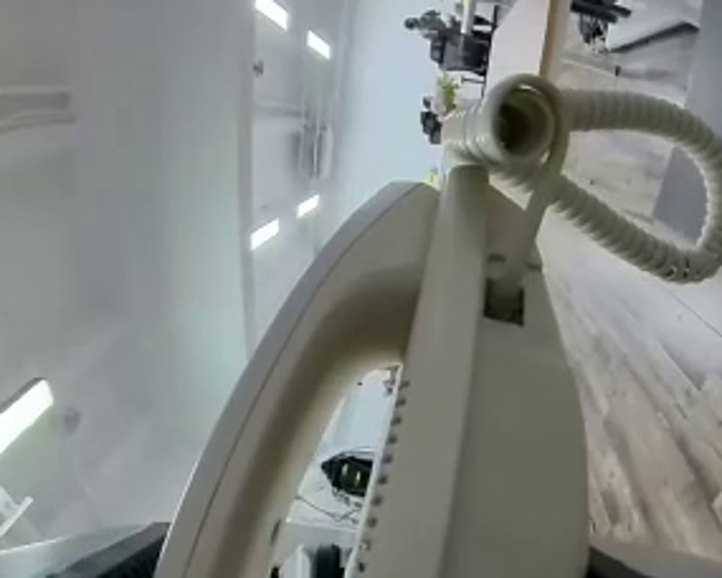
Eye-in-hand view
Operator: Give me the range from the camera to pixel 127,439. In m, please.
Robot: About 2.887 m.
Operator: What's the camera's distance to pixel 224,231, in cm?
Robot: About 251.7 cm.
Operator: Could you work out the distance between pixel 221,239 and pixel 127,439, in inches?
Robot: About 80.4 in.
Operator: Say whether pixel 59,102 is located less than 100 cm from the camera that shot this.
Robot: No.
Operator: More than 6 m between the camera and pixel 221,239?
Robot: No.
